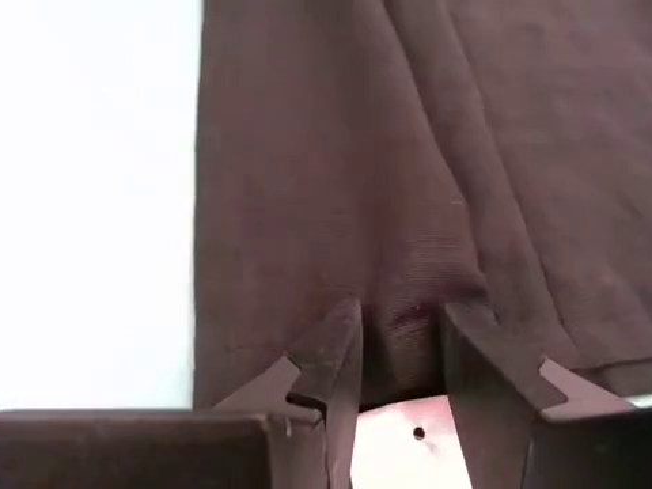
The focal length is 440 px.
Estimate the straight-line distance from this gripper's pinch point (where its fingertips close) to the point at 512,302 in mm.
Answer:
34

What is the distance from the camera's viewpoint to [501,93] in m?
0.16

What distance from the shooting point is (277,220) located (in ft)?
0.43

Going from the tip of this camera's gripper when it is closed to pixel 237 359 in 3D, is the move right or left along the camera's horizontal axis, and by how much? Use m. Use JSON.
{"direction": "left", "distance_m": 0.040}

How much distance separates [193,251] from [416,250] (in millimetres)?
62

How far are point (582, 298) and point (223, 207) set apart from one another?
0.11m

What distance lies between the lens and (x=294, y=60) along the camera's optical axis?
0.558ft

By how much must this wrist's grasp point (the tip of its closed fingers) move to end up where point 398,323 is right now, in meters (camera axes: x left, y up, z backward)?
(0.000, -0.001, -0.001)

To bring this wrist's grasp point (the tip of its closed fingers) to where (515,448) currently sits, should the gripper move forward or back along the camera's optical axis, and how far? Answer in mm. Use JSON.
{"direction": "back", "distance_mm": 46}

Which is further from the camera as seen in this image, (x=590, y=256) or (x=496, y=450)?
(x=590, y=256)

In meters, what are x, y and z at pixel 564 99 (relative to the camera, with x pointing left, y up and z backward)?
(-0.089, 0.054, -0.158)

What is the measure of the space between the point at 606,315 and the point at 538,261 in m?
0.02

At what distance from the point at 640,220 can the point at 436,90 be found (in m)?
0.08

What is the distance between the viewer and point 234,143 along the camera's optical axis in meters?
0.15

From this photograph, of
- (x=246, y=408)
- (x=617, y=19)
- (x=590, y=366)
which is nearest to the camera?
(x=246, y=408)

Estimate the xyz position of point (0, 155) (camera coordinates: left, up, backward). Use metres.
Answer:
(0.101, 0.028, -0.143)

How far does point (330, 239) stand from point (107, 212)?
0.218 feet

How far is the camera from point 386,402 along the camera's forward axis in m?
0.10

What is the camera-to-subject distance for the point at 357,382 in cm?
9.1

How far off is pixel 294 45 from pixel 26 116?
0.10 metres

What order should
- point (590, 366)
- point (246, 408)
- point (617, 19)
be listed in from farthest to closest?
point (617, 19) > point (590, 366) > point (246, 408)

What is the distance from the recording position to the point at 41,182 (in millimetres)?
139

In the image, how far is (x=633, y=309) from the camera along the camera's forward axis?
117mm

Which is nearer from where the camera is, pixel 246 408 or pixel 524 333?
pixel 246 408

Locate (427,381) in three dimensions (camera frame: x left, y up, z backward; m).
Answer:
(-0.024, -0.033, -0.104)

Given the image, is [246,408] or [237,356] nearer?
[246,408]

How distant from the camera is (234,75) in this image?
0.17 metres
